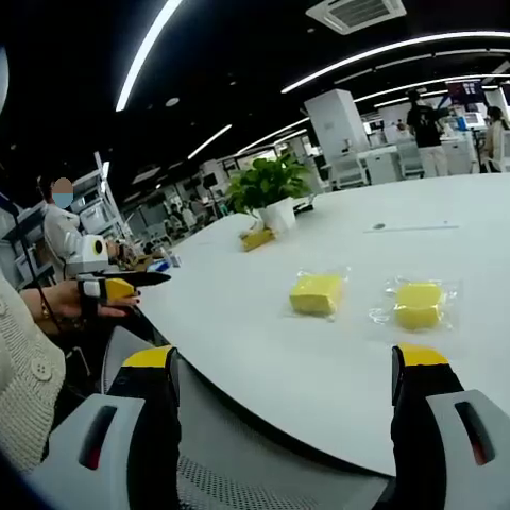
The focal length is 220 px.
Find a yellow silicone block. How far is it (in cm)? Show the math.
Pixel: (317, 292)
Opposite edges: (290, 294), (340, 294)
Apparent size = 340 − 290 = 50 px
Physical size ≈ 9.5 cm
Distance from the camera = focal length × physical size ÷ apparent size = 220 × 9.5 ÷ 50 = 41.8 cm
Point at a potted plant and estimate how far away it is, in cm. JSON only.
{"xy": [265, 188], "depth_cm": 80.6}
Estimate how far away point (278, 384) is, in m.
0.290
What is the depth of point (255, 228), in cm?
89.2
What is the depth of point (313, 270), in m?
0.560
